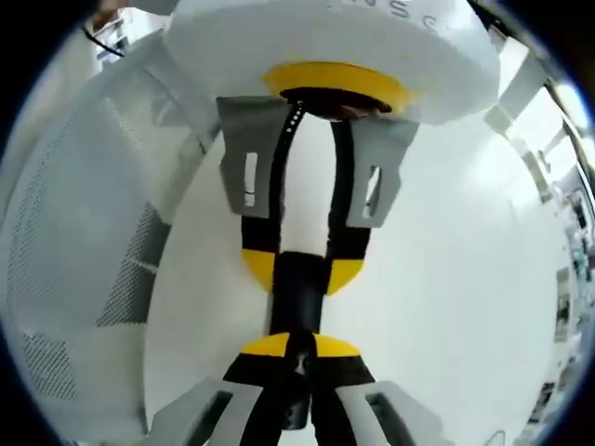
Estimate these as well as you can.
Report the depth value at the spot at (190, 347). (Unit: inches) I'd say 5.0 inches.
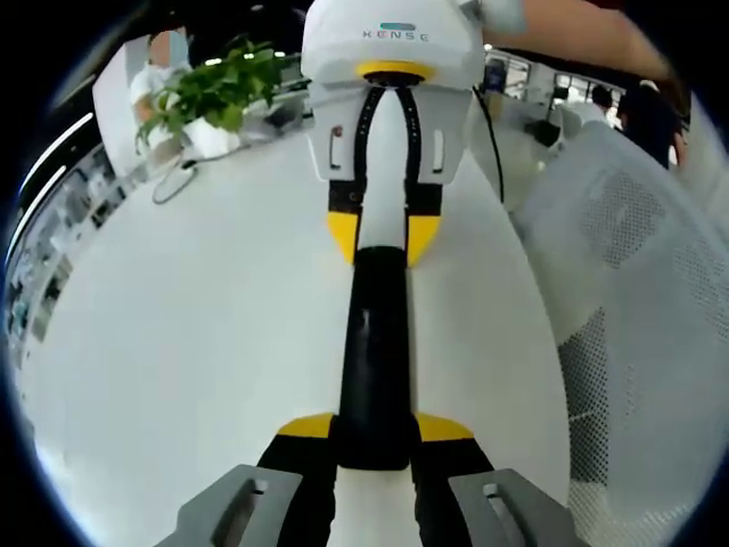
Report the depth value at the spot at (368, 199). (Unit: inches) I'd say 9.7 inches.
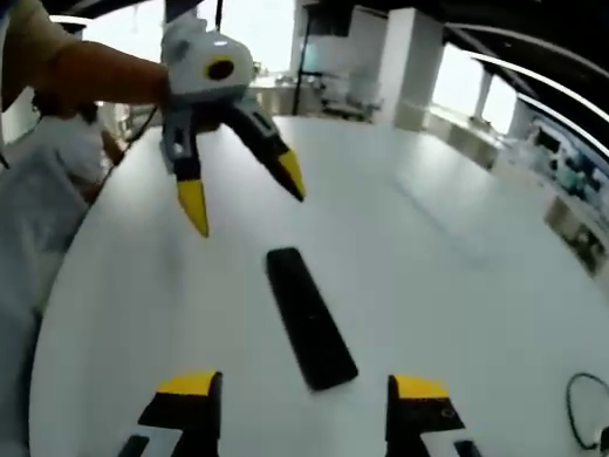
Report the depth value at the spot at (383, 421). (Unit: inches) I'd say 5.6 inches.
